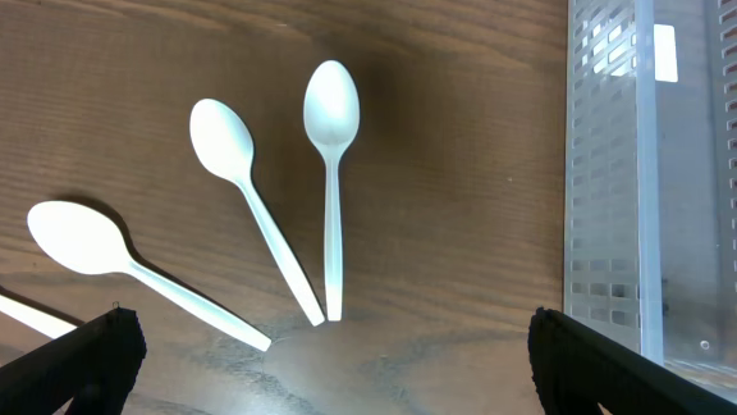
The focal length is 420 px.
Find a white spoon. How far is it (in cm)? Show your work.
Position in the image: (332, 99)
Endpoints: (331, 60), (331, 319)
Size in the image = 319 − 60 = 259 px
True size ≈ 17.0 cm
Distance = focal length × true size ÷ size in the image = 420 × 17.0 ÷ 259 = 27.6 cm
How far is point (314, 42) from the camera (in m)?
0.297
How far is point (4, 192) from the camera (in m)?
0.270
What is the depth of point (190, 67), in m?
0.291
